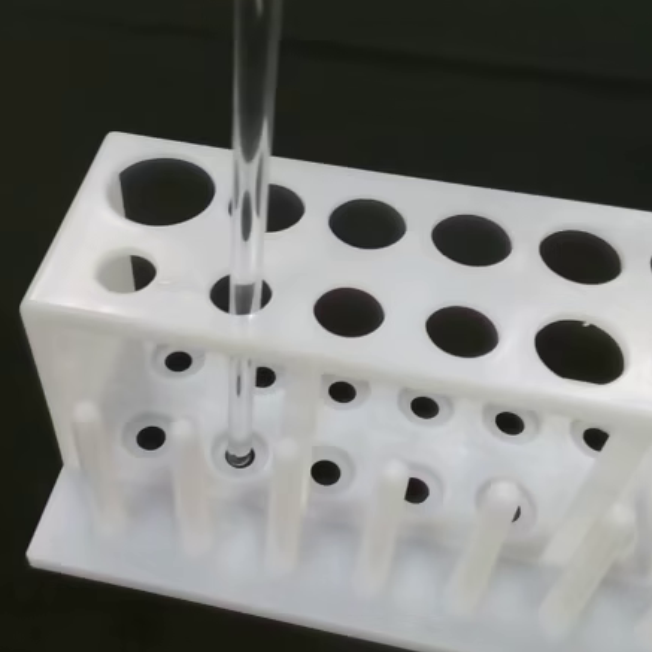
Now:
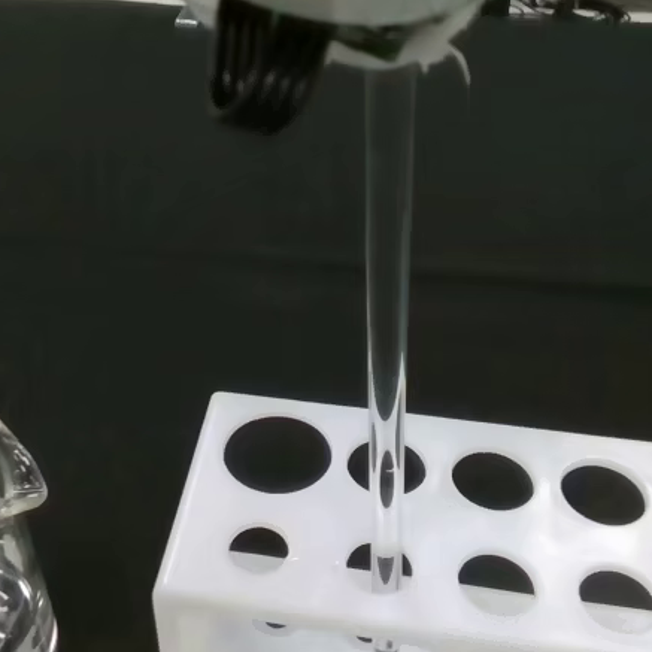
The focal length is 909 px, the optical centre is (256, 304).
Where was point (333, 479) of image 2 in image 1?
[212, 216]
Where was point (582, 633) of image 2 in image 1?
[420, 356]
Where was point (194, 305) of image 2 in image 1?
[136, 72]
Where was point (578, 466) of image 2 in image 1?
[454, 214]
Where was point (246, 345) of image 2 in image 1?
[184, 114]
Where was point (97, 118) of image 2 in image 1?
out of view
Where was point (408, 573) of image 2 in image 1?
[266, 300]
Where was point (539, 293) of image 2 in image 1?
[490, 75]
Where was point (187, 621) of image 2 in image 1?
[56, 335]
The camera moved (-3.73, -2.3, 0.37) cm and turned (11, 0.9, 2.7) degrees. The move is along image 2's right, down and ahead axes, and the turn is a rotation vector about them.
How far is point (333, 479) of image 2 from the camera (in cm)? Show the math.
Match in image 1: (212, 216)
Lens distortion: small
Without the rotation = (212, 216) rotated by (-11, -0.9, -2.7) degrees = (198, 394)
Disparity in x = 198 − 333 = -135 px
Pixels from centre = 198 − 256 = -58 px
Depth = (focal length × move right − pixels from centre × move ahead) / disparity = (909 × (-3.73) − (-58) × 0.37) / (-135) = (-3390.57 − (-21.46)) / (-135) = -3369.11 / (-135) = 25.0 cm
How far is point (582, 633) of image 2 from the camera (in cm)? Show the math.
Match in image 1: (420, 356)
Lens distortion: small
Without the rotation = (420, 356) rotated by (-11, -0.9, -2.7) degrees = (416, 527)
Disparity in x = 416 − 582 = -166 px
Pixels from centre = 416 − 256 = 160 px
Depth = (focal length × move right − pixels from centre × move ahead) / disparity = (909 × (-3.73) − 160 × 0.37) / (-166) = (-3390.57 − 59.2) / (-166) = -3449.77 / (-166) = 20.8 cm
